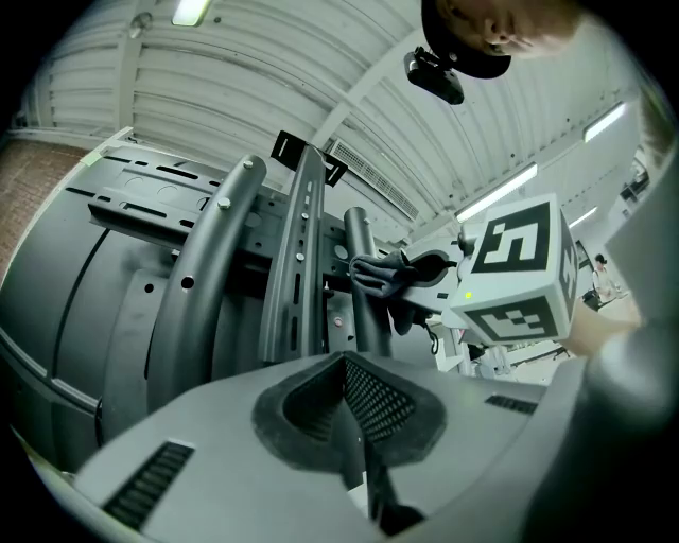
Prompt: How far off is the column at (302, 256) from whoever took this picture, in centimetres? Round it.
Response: 23 centimetres from the camera.

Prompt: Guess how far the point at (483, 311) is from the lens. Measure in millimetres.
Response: 76 millimetres.

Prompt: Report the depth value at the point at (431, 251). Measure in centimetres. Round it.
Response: Maybe 18 centimetres.

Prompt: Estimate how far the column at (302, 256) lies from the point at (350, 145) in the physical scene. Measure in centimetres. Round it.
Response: Somewhere around 159 centimetres.

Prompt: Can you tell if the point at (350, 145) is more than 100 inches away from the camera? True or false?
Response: false

